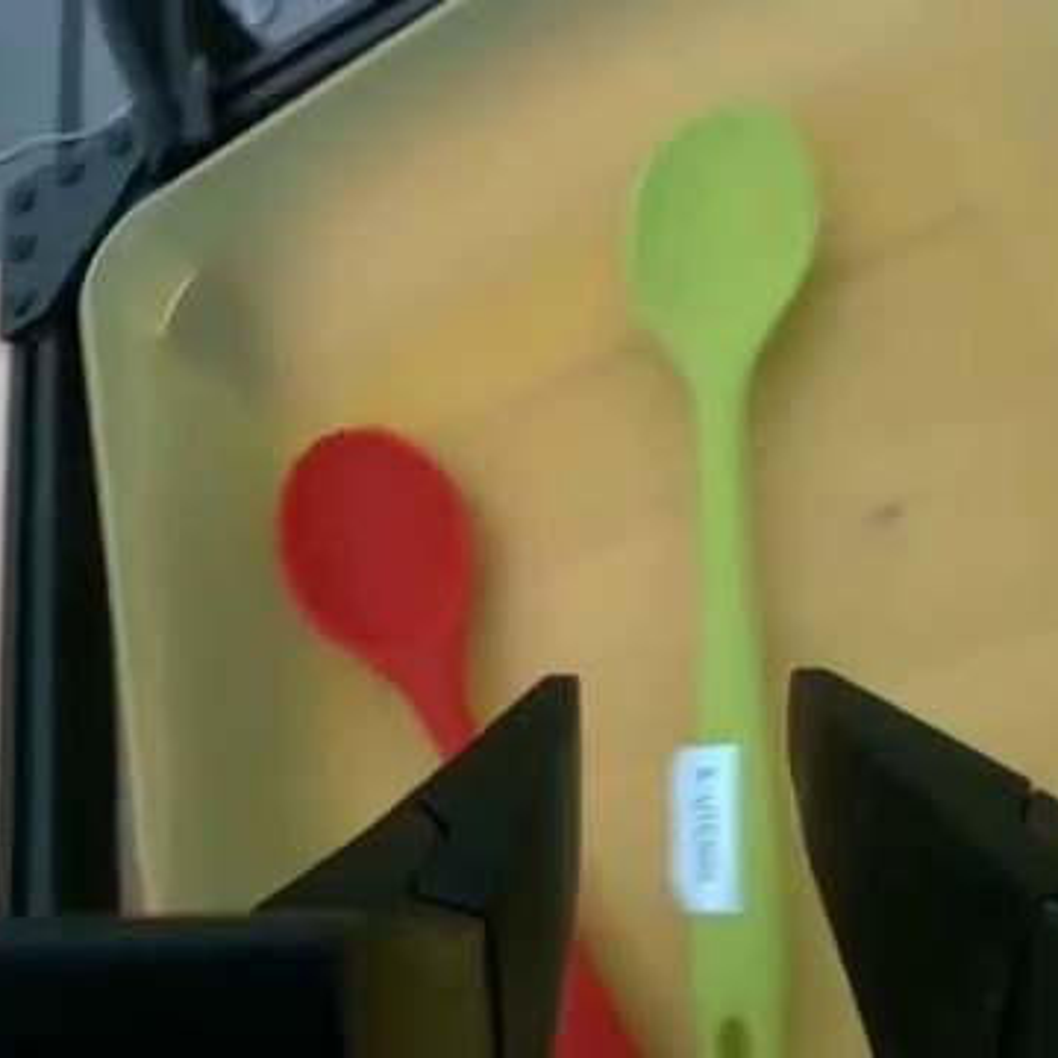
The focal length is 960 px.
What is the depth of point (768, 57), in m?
0.223
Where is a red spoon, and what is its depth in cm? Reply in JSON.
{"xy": [374, 515], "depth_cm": 21.2}
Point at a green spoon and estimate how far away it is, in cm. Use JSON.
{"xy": [727, 216], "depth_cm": 19.6}
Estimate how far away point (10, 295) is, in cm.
28.8
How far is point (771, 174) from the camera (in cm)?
19.5
